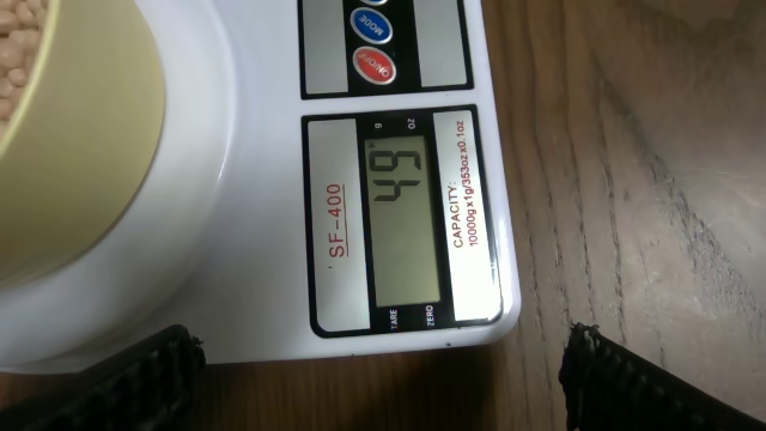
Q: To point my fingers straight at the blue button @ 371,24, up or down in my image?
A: It has to go up to point at the blue button @ 371,24.
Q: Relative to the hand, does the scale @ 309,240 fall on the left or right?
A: From what I can see, left.
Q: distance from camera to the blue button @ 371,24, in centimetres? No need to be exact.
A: Its depth is about 13 cm.
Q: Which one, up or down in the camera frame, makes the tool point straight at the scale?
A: Camera frame says up.
